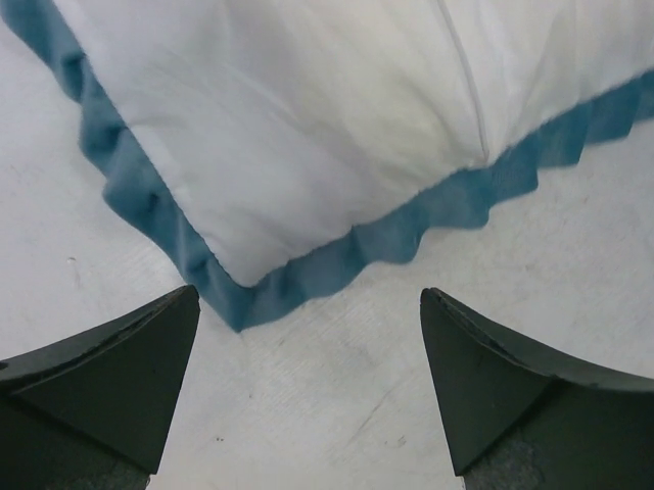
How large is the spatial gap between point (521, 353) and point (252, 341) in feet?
0.73

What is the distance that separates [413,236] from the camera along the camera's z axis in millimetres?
260

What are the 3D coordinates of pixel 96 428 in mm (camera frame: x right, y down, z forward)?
(-48, 38, 84)

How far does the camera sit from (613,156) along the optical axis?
0.997ft

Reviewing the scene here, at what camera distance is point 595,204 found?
1.005 ft

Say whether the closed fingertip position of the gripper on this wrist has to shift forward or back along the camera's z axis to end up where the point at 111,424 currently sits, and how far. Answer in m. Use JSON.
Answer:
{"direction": "back", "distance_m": 0.060}

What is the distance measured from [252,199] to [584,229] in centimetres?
25.2

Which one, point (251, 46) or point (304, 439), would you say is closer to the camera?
point (251, 46)

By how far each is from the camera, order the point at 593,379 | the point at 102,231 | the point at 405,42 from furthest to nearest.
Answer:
the point at 102,231 > the point at 405,42 > the point at 593,379

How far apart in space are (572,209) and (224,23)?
0.28 metres

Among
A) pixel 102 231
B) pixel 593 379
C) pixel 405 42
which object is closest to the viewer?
pixel 593 379

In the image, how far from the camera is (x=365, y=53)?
0.639 feet

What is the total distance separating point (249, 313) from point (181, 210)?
0.270 ft

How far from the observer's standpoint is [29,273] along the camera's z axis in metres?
0.26

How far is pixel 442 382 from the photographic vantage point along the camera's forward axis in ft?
0.40

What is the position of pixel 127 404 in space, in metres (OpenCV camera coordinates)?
(-0.048, 0.038, 0.097)

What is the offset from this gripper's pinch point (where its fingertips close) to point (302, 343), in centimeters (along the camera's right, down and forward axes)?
(-1.1, 5.0, 13.9)

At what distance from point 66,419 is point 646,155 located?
391 millimetres

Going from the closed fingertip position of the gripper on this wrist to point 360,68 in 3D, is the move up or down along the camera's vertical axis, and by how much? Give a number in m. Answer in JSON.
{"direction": "up", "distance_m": 0.106}

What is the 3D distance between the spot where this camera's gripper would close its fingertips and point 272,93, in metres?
0.12

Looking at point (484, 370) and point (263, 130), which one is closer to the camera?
point (484, 370)

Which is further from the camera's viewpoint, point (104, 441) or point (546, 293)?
point (546, 293)

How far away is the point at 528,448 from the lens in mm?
71

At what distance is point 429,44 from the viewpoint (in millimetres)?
194

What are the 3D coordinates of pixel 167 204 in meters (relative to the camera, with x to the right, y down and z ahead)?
(-0.099, -0.028, 0.252)

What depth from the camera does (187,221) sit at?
9.98 inches

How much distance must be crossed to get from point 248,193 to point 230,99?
5.4 centimetres
